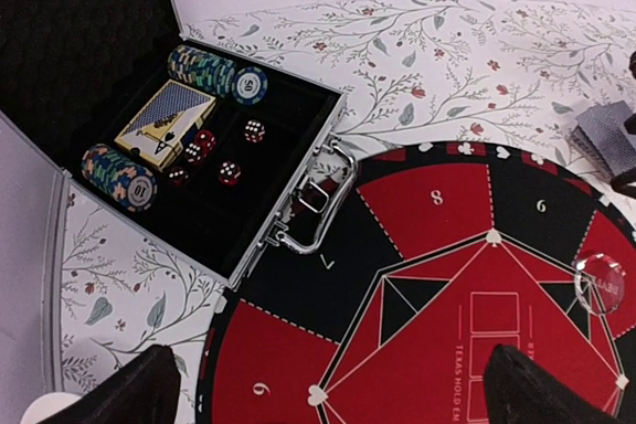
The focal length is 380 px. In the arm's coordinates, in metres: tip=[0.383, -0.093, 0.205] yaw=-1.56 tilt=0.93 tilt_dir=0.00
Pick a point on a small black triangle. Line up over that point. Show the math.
Small black triangle: pixel (417, 292)
Spot straight below the gripper: (326, 365)
Error right in the picture ≈ 0.075 m
Error up in the picture ≈ 0.058 m
Picture right, in the arm's axes = (cos(yaw), sin(yaw)) = (cos(-1.56), sin(-1.56)) = (0.011, -1.000)
Picture up, in the arm's axes = (-sin(yaw), cos(yaw)) = (1.000, 0.011)
Move = error right × picture right + error up × picture up = 0.075 × (0.011, -1.000) + 0.058 × (1.000, 0.011) = (0.059, -0.074) m
Target = tip + move = (0.383, -0.093) + (0.059, -0.074) = (0.442, -0.167) m
Distance to move = √(0.059² + (-0.074)²) = 0.095 m
Lined up to begin with (within 0.02 m)? 0.095 ≥ 0.02, so no
